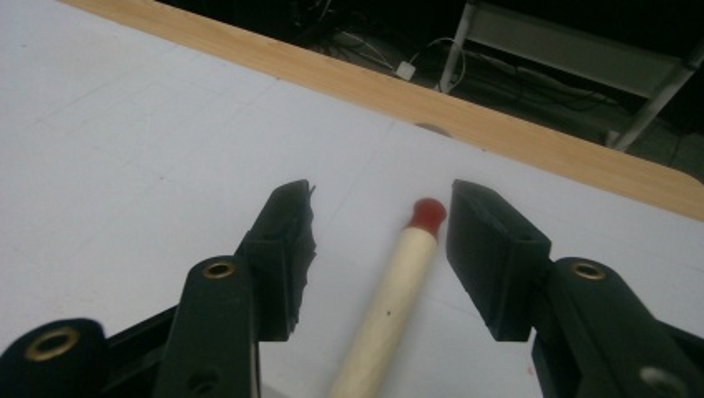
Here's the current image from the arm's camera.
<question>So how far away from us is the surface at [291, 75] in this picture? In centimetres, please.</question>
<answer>Roughly 38.3 cm.</answer>
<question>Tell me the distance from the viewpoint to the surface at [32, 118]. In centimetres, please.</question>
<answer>Close to 27.5 cm.</answer>
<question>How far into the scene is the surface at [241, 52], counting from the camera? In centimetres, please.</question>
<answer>Approximately 40.4 cm.</answer>
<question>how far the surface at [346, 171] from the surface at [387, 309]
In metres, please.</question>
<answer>Roughly 0.121 m in a straight line.</answer>
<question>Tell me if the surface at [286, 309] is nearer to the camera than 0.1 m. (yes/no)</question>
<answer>Yes</answer>
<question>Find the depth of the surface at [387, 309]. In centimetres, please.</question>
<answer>It's 17.9 cm away.</answer>
